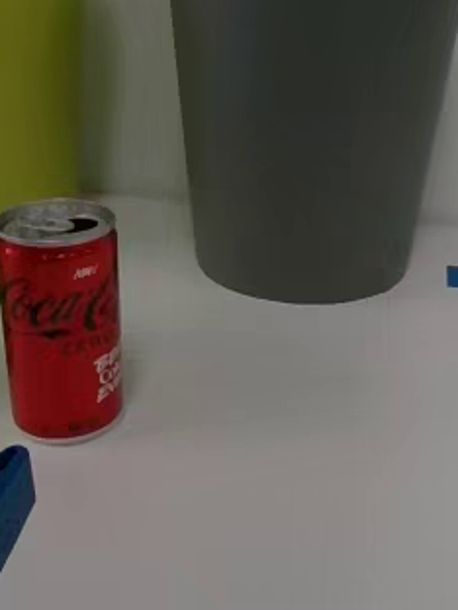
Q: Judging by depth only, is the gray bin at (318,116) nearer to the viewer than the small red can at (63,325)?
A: No
